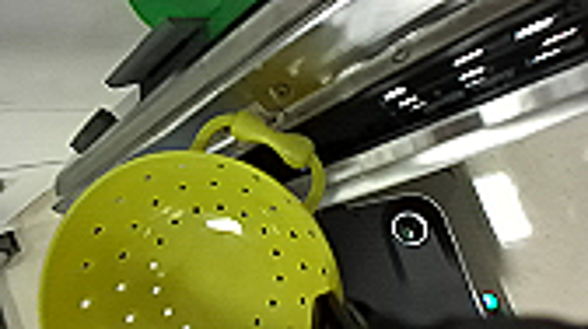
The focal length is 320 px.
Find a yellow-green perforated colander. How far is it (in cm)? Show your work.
Position in the image: (190, 250)
Opposite edges: (64, 220), (313, 220)
Apparent size = 313 - 64 = 249 px
Actual size ≈ 14.1 cm
Depth = focal length · actual size / apparent size = 320 · 14.1 / 249 = 18.1 cm
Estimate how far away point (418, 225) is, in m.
0.486
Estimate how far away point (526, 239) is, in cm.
66.8
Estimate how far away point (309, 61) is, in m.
0.215
